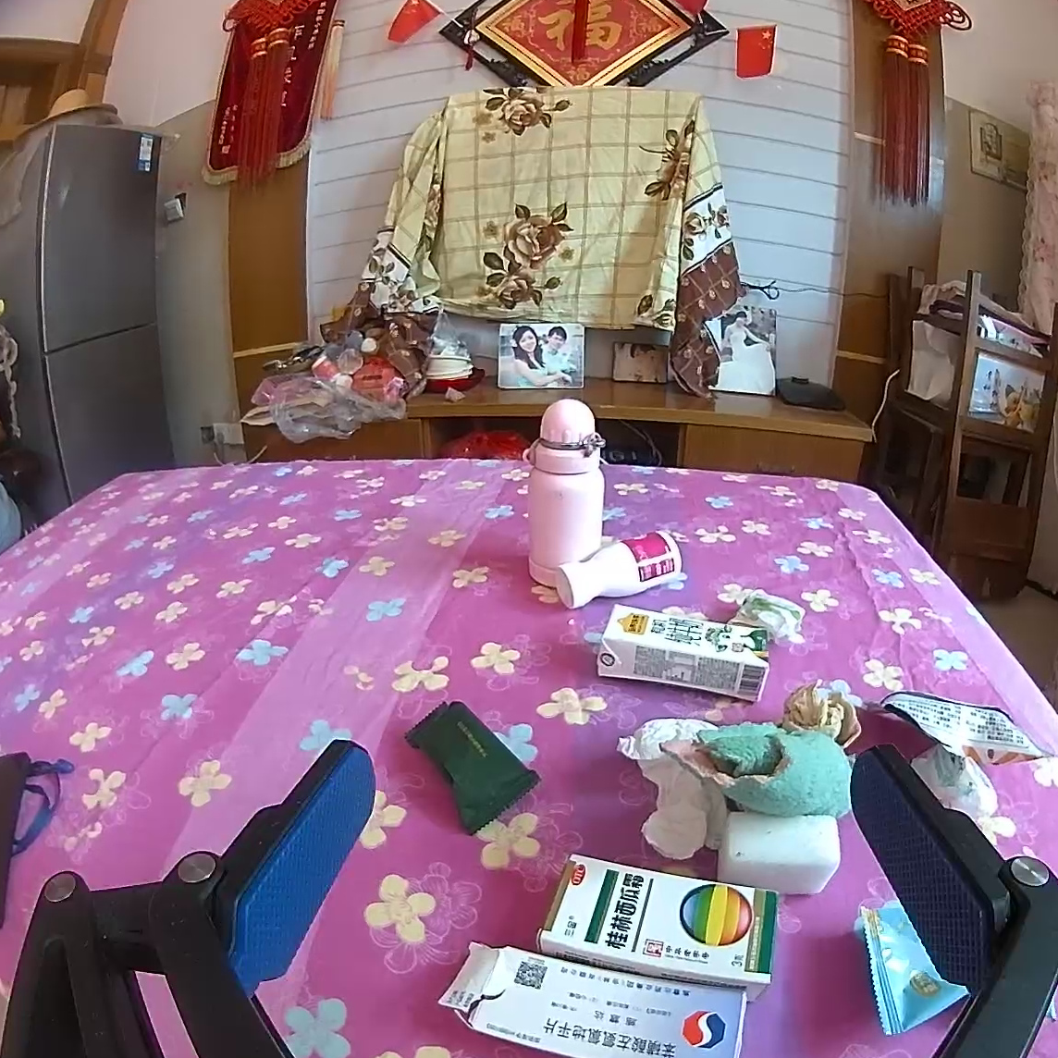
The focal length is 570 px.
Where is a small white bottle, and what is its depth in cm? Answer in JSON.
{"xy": [628, 568], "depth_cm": 49.3}
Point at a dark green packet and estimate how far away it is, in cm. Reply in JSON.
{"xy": [489, 781], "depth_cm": 29.9}
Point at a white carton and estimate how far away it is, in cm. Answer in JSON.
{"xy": [612, 1018], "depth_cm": 18.8}
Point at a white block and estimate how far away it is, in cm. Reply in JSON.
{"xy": [793, 855], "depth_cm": 24.3}
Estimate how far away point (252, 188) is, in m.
1.269
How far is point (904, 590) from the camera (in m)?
0.554
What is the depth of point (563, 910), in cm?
22.7
